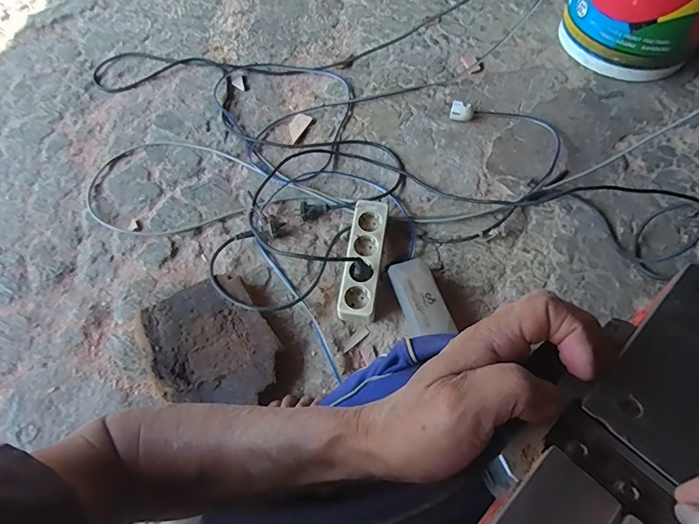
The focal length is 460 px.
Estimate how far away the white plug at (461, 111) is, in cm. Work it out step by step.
Opposite edges: (450, 111), (474, 111)
True span ≈ 4.8 cm
Apparent span = 474 - 450 = 24 px
Distance from the camera = focal length * true span / apparent span = 460 * 4.8 / 24 = 92.0 cm
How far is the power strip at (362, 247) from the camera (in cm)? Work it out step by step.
Opposite edges: (370, 201), (353, 321)
True span ≈ 19.8 cm
Apparent span = sqrt((370 - 353)^2 + (321 - 201)^2) = 121 px
Distance from the camera = focal length * true span / apparent span = 460 * 19.8 / 121 = 75.3 cm
